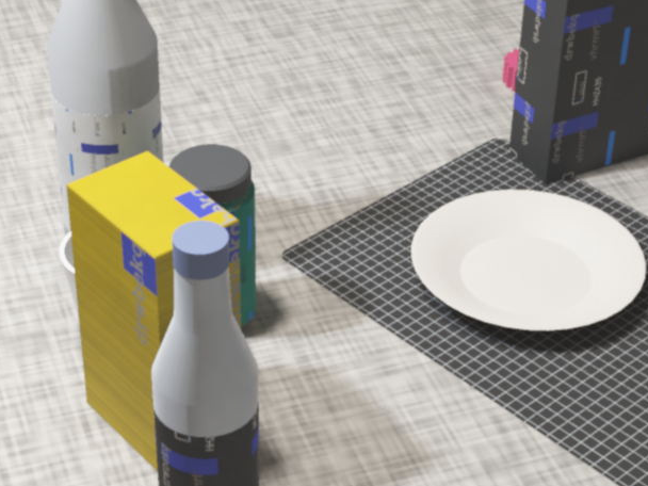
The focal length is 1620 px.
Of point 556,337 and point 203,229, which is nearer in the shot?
point 203,229

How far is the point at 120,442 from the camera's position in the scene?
3.470 feet

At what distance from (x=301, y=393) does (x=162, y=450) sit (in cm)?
19.5

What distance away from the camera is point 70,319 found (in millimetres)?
1159

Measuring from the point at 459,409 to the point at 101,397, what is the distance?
0.786 feet

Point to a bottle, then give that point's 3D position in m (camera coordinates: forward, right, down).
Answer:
[205, 385], at (0.880, -0.065, 0.078)

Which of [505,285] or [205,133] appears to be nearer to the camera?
[505,285]

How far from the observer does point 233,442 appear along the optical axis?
0.907 m

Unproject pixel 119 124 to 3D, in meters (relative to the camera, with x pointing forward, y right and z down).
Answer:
(1.106, -0.140, -0.082)

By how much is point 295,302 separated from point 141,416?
0.195 m

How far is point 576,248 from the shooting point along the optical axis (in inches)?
48.36

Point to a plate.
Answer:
[528, 259]

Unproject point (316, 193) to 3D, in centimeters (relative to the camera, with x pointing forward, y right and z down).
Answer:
(129.2, -0.6, -4.0)

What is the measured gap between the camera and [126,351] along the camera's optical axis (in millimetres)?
1003

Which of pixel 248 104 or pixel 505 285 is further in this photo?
pixel 248 104

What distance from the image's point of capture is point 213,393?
0.883 m

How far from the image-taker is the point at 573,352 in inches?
44.87

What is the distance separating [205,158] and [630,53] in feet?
1.226

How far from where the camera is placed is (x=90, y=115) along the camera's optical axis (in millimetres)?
1100
